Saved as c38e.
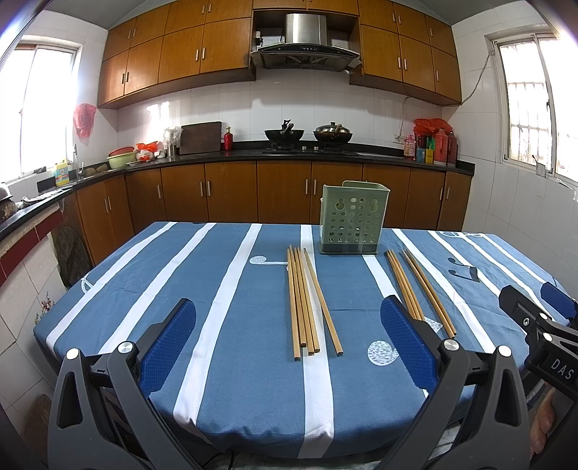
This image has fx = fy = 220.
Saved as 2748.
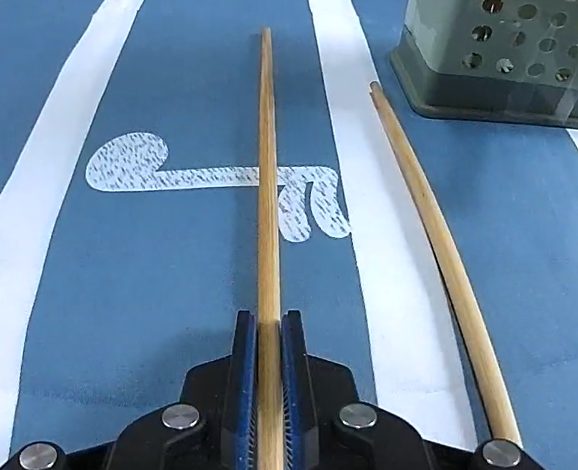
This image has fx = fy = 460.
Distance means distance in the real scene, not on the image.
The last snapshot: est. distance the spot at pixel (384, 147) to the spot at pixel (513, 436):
0.12 metres.
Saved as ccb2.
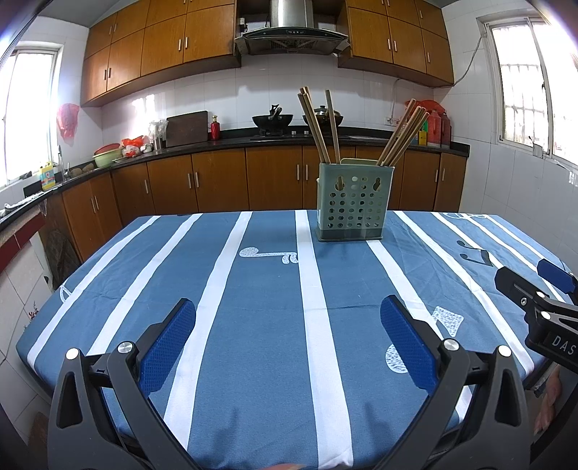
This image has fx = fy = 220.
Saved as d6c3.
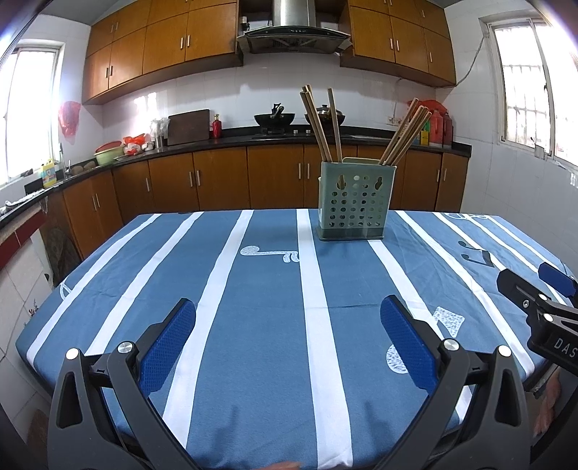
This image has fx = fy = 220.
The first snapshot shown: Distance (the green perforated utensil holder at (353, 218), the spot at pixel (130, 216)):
1.87 metres.
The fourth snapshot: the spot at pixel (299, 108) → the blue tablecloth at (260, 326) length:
1.98 metres.
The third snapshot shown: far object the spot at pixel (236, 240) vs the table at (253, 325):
The spot at pixel (236, 240).
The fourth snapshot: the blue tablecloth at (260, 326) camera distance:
0.23 metres.
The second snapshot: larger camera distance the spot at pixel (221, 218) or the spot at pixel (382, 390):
The spot at pixel (221, 218).
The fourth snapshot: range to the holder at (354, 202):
0.38 metres.
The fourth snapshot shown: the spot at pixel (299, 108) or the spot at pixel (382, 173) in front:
The spot at pixel (382, 173).
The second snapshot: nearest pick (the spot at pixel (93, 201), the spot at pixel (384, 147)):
The spot at pixel (93, 201).
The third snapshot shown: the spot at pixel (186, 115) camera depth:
1.66 metres.
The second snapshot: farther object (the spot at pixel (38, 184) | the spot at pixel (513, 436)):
The spot at pixel (38, 184).
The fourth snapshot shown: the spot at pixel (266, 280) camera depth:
0.30 metres.
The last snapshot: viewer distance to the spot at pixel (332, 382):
0.17 metres.
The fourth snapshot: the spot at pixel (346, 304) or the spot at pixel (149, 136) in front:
The spot at pixel (346, 304).
